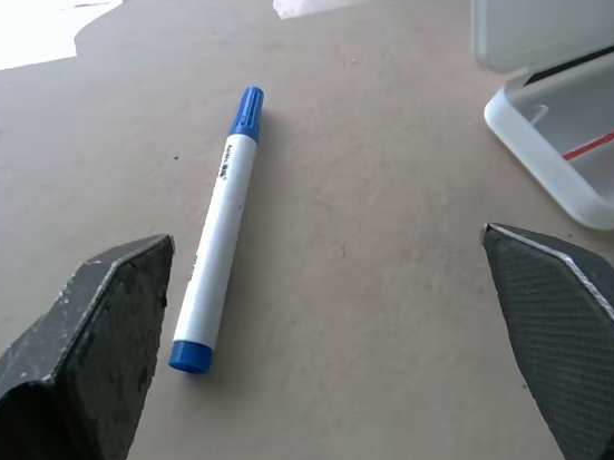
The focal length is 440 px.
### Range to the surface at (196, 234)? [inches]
6.6 inches

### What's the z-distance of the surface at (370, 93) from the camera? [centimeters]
22.6 centimeters

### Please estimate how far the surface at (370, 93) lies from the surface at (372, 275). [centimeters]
10.3 centimeters

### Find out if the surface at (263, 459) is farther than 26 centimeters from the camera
no

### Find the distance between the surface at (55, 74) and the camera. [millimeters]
200 millimeters

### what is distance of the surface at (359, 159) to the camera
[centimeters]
20.2 centimeters

